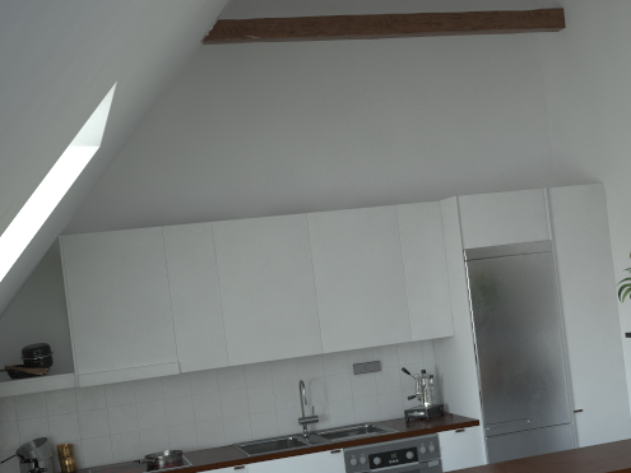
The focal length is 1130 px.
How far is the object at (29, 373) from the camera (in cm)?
683.2
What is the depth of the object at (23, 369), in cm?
678.2
